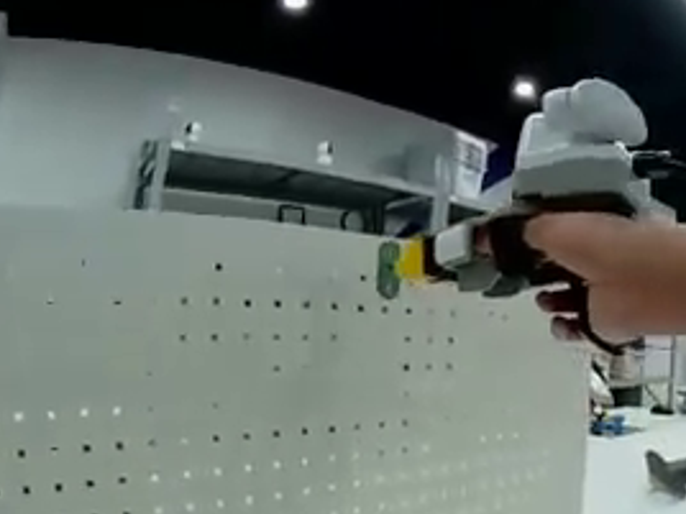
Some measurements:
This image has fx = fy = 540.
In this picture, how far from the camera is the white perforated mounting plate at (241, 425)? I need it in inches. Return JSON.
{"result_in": 15.9}
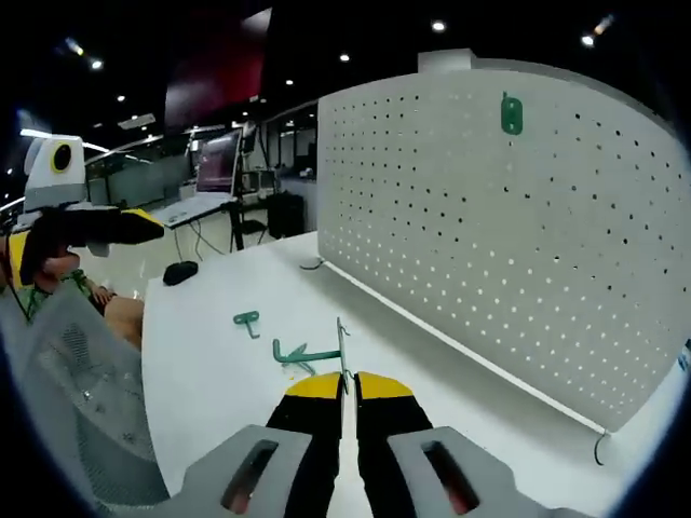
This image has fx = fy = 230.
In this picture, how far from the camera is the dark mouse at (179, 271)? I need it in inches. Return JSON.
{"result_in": 16.7}
